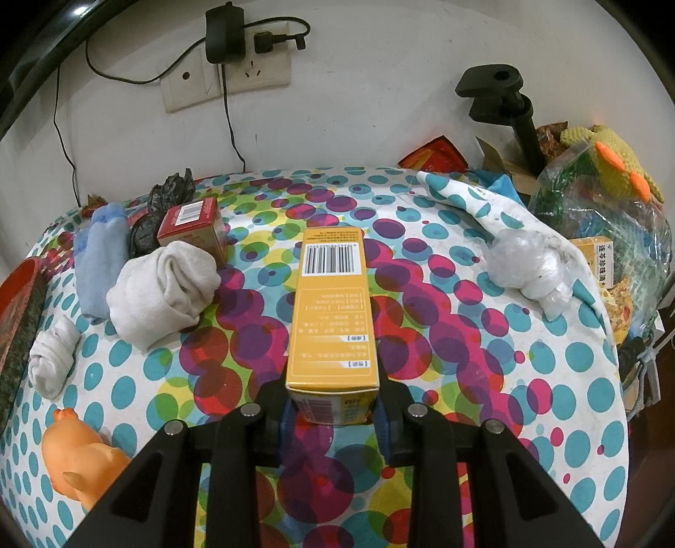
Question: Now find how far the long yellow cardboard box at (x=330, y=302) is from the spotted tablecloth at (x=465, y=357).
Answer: approximately 9.0 cm

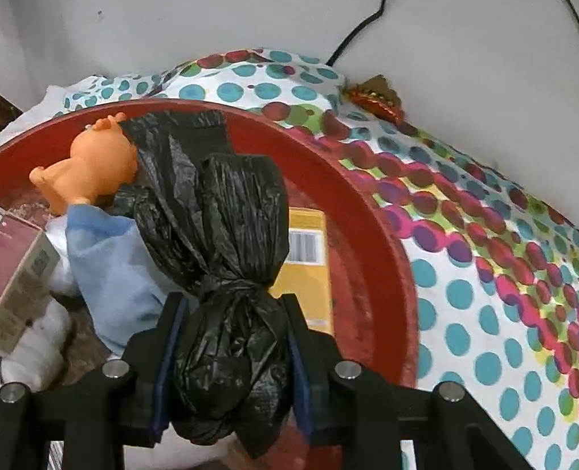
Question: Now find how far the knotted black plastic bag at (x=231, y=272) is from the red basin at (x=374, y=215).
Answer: approximately 13.3 cm

